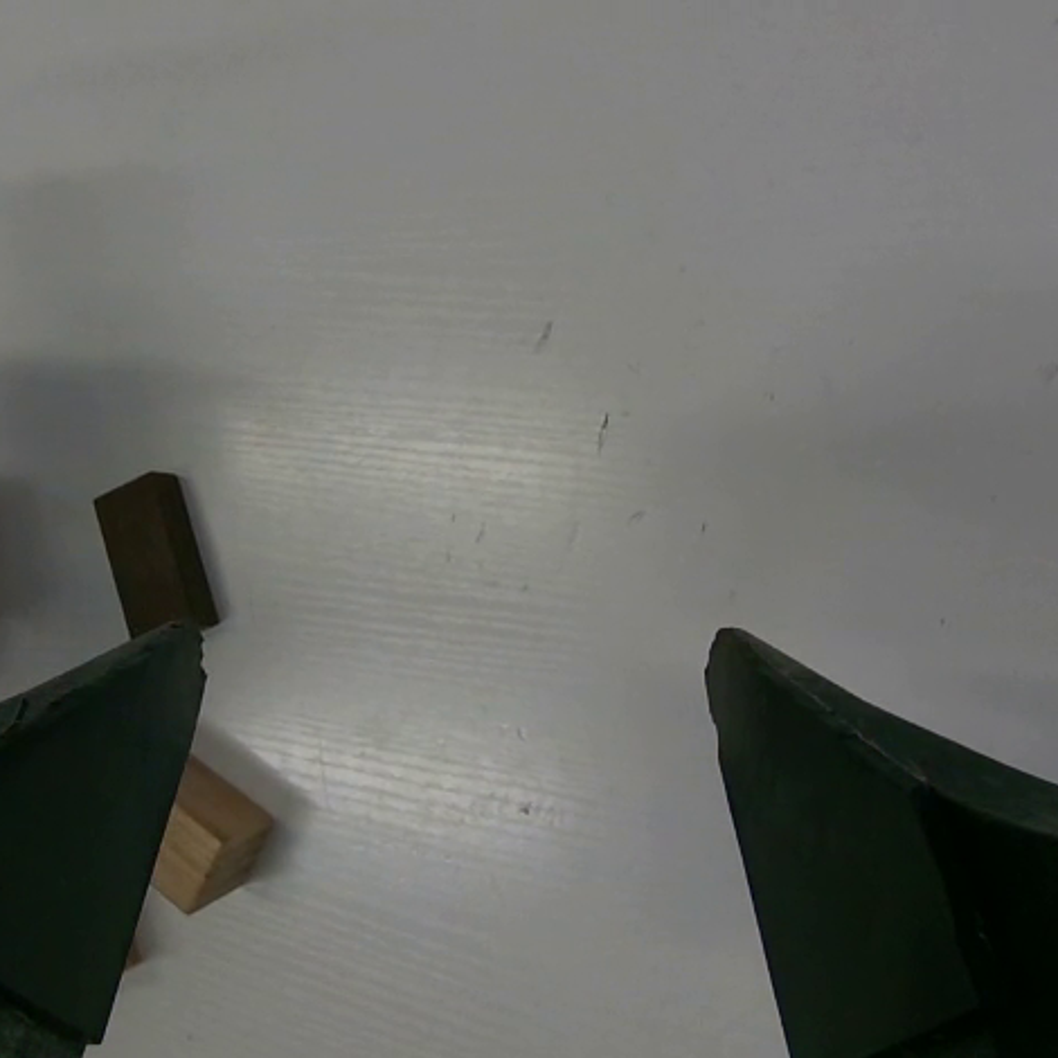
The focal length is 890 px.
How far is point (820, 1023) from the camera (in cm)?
9.9
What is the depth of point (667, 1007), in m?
0.27
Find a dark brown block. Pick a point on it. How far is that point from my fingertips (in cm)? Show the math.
Where the fingertips would meet: at (452, 645), depth ≈ 14.9 cm
Dark brown block: at (154, 552), depth ≈ 31.6 cm
Ahead = object depth - fingertip depth = 31.6 - 14.9 = 16.7 cm
Right of the fingertips ≈ -11.3 cm
Down from the fingertips ≈ -1.2 cm
Total distance = √(ahead² + right² + down²) = √(16.7² + (-11.3)² + (-1.2)²) = 20.2 cm
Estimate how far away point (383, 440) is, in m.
0.30
